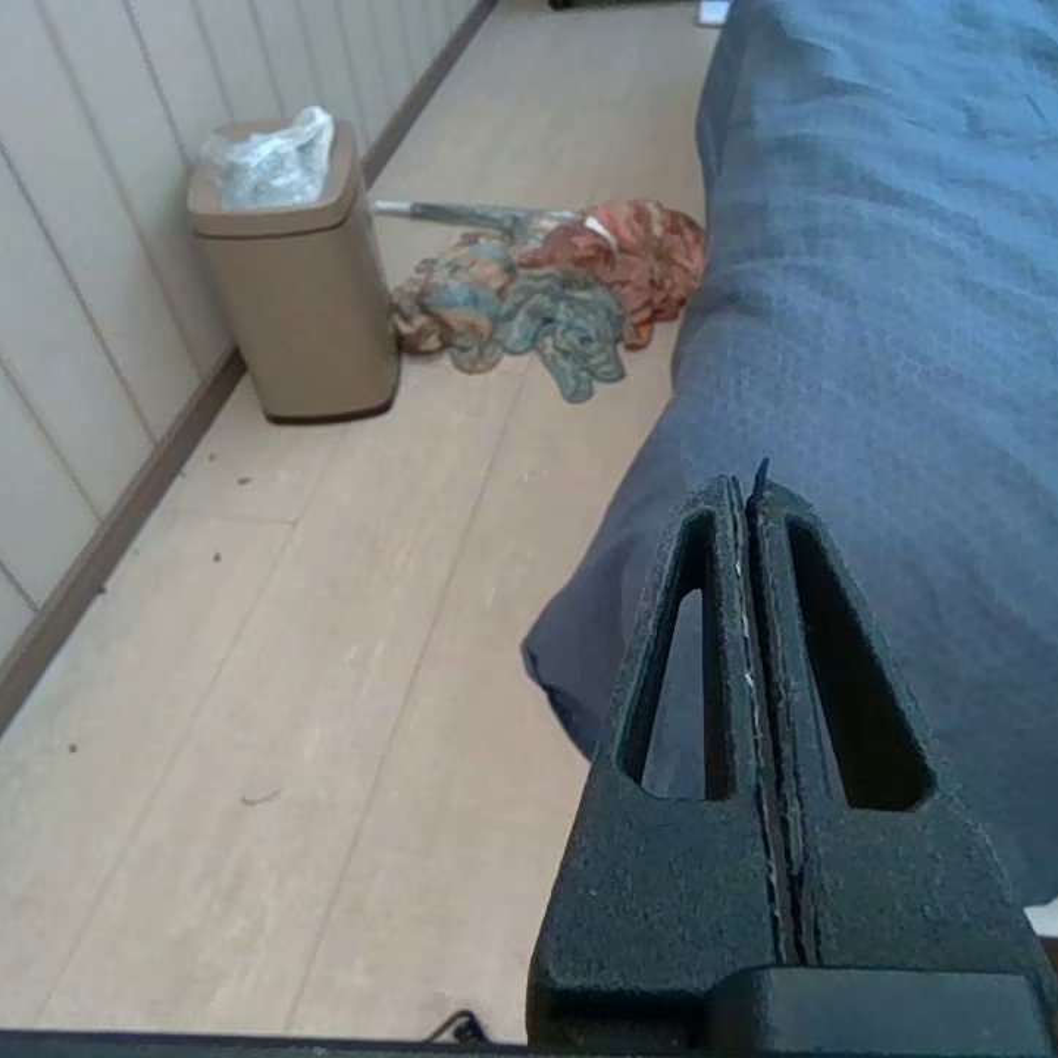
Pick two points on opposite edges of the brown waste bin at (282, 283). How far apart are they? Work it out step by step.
Physical size: about 18.9 cm
Opposite edges: (222, 297), (379, 263)
Size in the image = sqrt((379 - 222)^2 + (297 - 263)^2) = 161 px
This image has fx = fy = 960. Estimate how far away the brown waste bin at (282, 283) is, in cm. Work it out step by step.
Distance from the camera = focal length * physical size / size in the image = 960 * 18.9 / 161 = 112.7 cm
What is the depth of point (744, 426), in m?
0.395
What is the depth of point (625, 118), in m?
1.732
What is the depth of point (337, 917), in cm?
88.4
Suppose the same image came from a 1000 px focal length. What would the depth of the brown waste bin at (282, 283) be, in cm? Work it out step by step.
Distance from the camera = focal length * physical size / size in the image = 1000 * 18.9 / 161 = 117.4 cm
